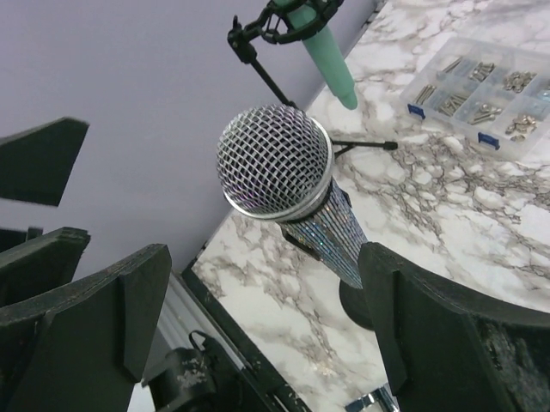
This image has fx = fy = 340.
After mirroring the image left-to-right, on which side of the gripper, left or right, would the microphone at x=321, y=46 sit?
=> left
If I crop the image to keep only what lies right of the gripper, will the microphone at x=321, y=46 still be in the crop?
=> yes
